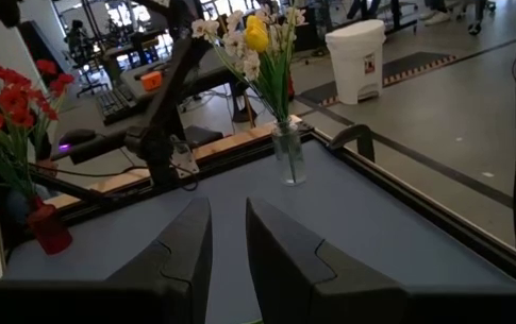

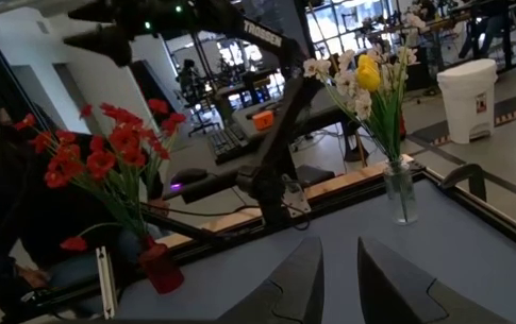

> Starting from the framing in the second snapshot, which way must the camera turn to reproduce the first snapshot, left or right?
right
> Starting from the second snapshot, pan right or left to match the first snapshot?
right
